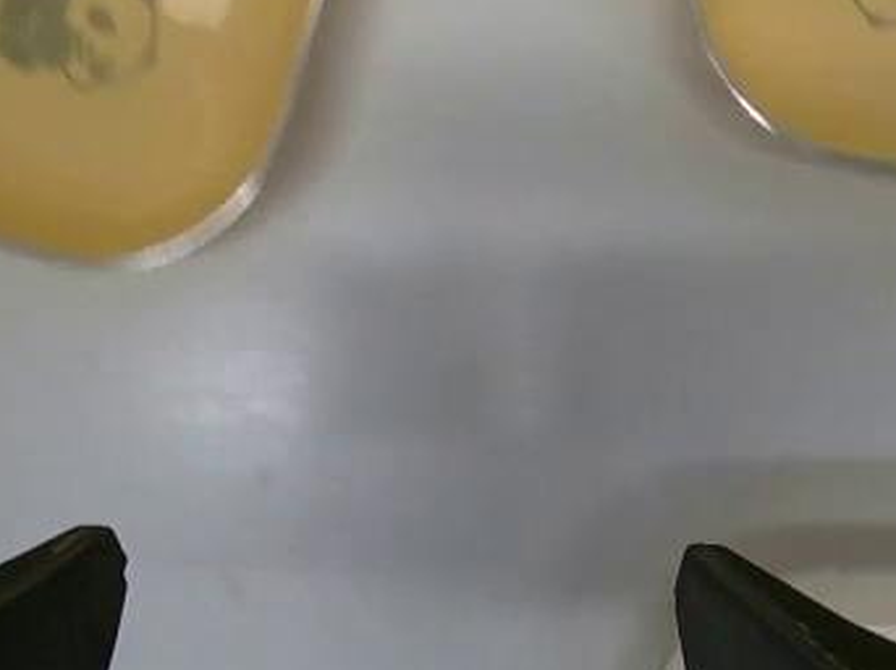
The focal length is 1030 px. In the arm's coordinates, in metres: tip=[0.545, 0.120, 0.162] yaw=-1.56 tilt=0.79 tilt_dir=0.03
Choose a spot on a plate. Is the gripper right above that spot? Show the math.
Plate: at (19, 27)
Going straight down, the gripper lands at: (427, 459)
Error right in the picture ≈ -0.110 m
Error up in the picture ≈ 0.117 m
Picture right, in the arm's axes = (cos(yaw), sin(yaw)) = (cos(-1.56), sin(-1.56)) = (0.011, -1.000)
Picture up, in the arm's axes = (-sin(yaw), cos(yaw)) = (1.000, 0.011)
Move = error right · picture right + error up · picture up = -0.110 · (0.011, -1.000) + 0.117 · (1.000, 0.011) = (0.116, 0.111) m
Target = tip + move = (0.545, 0.120) + (0.116, 0.111) = (0.661, 0.231) m
Distance to move = √(0.116² + 0.111²) = 0.161 m
Lined up (within 0.02 m)? 0.161 ≥ 0.02, so no
